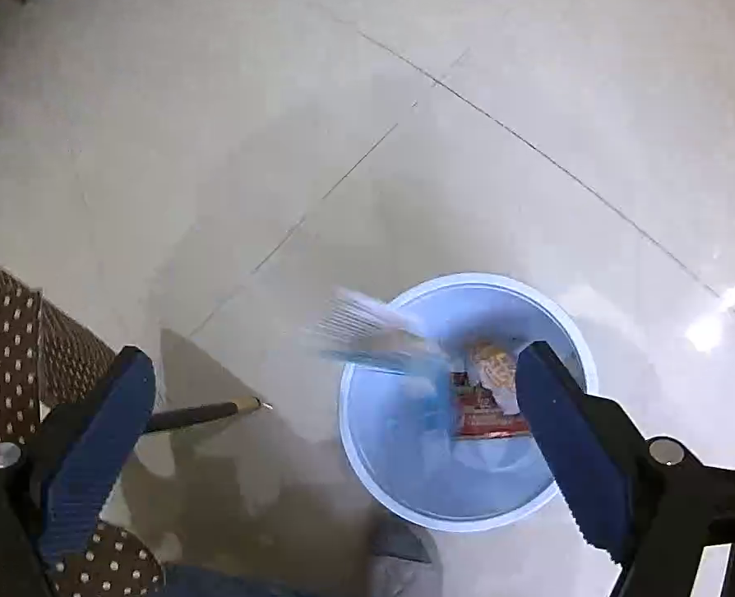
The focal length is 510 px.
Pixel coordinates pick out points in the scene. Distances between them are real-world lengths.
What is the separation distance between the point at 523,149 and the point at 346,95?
38.9 centimetres

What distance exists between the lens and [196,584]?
0.342 m

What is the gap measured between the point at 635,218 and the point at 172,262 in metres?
0.919

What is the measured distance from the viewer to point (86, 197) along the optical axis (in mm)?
1259

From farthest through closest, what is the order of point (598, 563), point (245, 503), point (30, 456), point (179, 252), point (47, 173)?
point (47, 173) → point (179, 252) → point (245, 503) → point (598, 563) → point (30, 456)

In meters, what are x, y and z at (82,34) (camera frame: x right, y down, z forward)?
(-1.133, -1.016, 1.579)

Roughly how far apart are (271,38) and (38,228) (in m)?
0.941

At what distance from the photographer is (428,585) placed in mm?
663

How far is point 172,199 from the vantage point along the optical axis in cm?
110.6

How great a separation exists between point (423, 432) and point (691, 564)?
61.5 centimetres

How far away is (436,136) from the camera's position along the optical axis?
2.882ft

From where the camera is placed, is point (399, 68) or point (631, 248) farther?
point (399, 68)

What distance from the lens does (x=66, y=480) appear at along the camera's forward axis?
8.8 centimetres

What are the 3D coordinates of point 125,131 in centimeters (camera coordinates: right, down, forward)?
(-68.3, -45.4, 125.7)

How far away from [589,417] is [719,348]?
0.712 m

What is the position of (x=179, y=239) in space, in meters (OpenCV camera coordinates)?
(-0.415, -0.123, 1.065)

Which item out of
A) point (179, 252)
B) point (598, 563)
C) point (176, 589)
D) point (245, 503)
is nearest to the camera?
point (176, 589)

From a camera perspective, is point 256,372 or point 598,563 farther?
point 256,372

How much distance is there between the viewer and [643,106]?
73.6 cm

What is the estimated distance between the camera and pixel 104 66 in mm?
1421

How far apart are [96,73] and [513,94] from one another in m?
1.387

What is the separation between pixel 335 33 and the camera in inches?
40.69

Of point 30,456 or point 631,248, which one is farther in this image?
point 631,248
